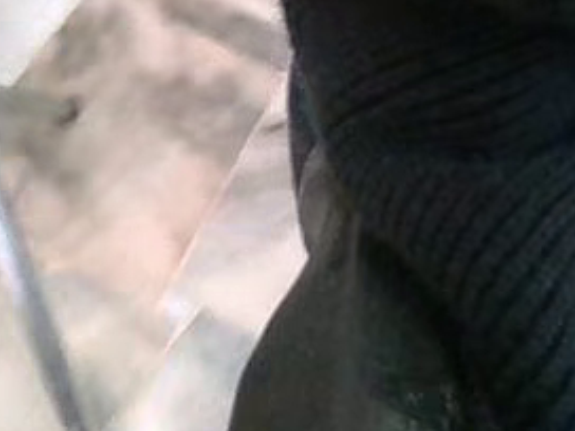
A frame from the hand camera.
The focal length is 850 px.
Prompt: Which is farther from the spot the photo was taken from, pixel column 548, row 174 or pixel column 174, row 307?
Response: Pixel column 174, row 307

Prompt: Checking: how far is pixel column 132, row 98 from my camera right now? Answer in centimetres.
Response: About 103.7 centimetres

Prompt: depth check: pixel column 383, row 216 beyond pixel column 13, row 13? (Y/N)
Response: N

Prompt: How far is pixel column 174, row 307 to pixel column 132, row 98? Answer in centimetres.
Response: About 28.5 centimetres

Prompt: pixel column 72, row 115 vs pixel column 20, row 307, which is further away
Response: Pixel column 72, row 115

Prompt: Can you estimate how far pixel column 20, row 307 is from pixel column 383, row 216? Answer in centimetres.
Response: About 71.1 centimetres

